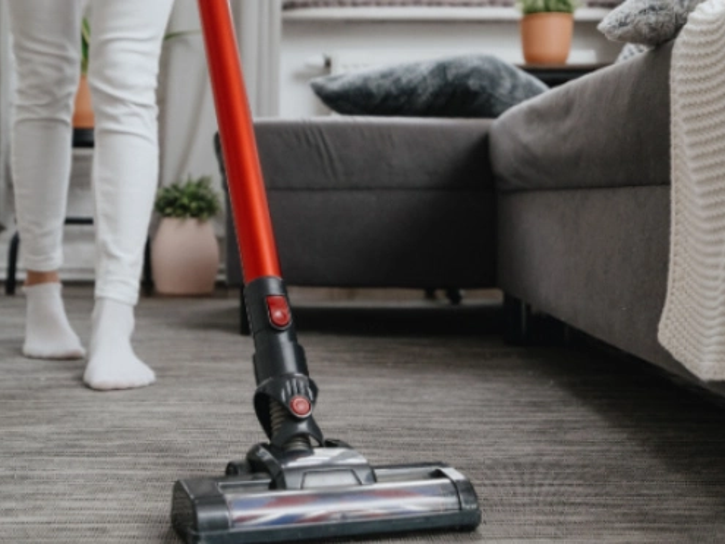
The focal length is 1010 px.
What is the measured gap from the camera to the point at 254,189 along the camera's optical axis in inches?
32.9

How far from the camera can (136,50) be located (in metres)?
1.25

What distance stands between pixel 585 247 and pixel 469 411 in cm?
26

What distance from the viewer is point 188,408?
118 cm

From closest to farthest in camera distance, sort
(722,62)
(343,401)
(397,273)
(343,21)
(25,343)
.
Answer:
(722,62)
(343,401)
(25,343)
(397,273)
(343,21)

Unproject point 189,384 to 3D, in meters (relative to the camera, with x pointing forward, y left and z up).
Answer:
(1.34, 0.23, -0.15)

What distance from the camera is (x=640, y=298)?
1009 millimetres

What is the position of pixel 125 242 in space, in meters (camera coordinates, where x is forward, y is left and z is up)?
(1.26, 0.29, 0.04)

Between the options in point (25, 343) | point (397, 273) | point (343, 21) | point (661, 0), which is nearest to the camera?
point (661, 0)

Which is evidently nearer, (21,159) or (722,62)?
(722,62)

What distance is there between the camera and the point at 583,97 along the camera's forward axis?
1.19 m

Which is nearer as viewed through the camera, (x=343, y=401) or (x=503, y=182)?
(x=343, y=401)

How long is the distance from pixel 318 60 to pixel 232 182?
2.43m

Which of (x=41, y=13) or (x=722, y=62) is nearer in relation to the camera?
(x=722, y=62)

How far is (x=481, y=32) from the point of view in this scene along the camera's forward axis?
321cm

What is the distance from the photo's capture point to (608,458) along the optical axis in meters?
0.94

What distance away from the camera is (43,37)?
1373mm

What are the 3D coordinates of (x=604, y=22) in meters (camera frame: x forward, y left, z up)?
(1.02, -0.24, 0.25)

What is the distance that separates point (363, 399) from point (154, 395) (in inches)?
10.2

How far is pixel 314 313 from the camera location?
7.53 ft

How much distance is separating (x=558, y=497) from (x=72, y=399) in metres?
0.65

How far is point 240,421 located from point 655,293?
0.46m

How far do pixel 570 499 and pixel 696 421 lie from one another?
14.4 inches
